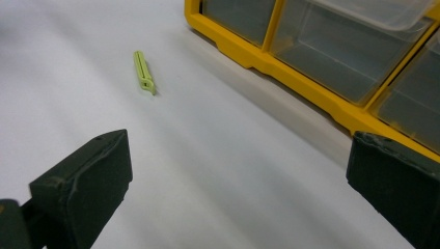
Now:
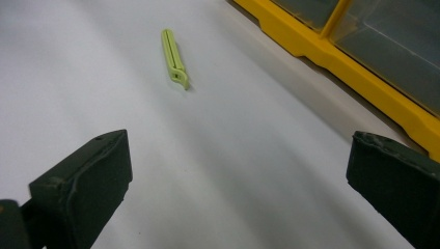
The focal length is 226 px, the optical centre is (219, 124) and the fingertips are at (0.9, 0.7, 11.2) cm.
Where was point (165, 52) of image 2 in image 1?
[136, 67]
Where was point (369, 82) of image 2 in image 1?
[302, 82]
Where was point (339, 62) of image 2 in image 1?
[278, 69]
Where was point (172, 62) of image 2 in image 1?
[142, 74]
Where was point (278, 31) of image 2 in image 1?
[231, 50]
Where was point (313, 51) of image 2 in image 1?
[258, 62]
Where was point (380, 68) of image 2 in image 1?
[309, 71]
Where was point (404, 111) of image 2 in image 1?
[328, 101]
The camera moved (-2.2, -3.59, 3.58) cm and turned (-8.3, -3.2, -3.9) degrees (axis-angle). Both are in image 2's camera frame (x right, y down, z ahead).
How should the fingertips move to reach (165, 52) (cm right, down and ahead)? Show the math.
In image 1: (136, 67)
Lens distortion: small
Corrected for the turn = (136, 67) rotated by (8.3, 3.2, 3.9) degrees = (152, 27)
Parallax in y = 27 - 52 = -25 px
Pixels from centre = 27 - 124 = -97 px
Depth = (focal length × move down - pixels from centre × move ahead) / parallax = (226 × (-3.59) - (-97) × 3.58) / (-25) = (-811.34 - (-347.26)) / (-25) = -464.08 / (-25) = 18.6 cm
Right of the camera = (x - centre x) × depth / focal length = (165 - 219) × 18.6 / 226 = -4.4 cm
Down from the camera = (y - centre y) × depth / focal length = (52 - 124) × 18.6 / 226 = -5.9 cm
Offset = (right, down, depth) - fingertips = (-4.4, -5.9, 18.6) - (0.9, 0.7, 11.2) = (-5.3, -6.6, 7.4) cm
If I closed now, would that point be between the fingertips? no
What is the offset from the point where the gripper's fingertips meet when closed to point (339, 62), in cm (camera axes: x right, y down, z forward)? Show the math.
In image 1: (278, 69)
Lens distortion: small
Corrected for the turn = (278, 69) rotated by (8.3, 3.2, 3.9) degrees = (300, 36)
Parallax in x = 300 - 339 = -39 px
Pixels from centre = 300 - 219 = 81 px
Depth = (focal length × move right - pixels from centre × move ahead) / parallax = (226 × (-2.2) - 81 × 3.58) / (-39) = (-497.2 - 289.98) / (-39) = -787.18 / (-39) = 20.2 cm
Right of the camera = (x - centre x) × depth / focal length = (339 - 219) × 20.2 / 226 = 10.7 cm
Down from the camera = (y - centre y) × depth / focal length = (62 - 124) × 20.2 / 226 = -5.5 cm
Offset = (right, down, depth) - fingertips = (10.7, -5.5, 20.2) - (0.9, 0.7, 11.2) = (9.8, -6.2, 9.0) cm
If I closed now, would that point be between the fingertips? no
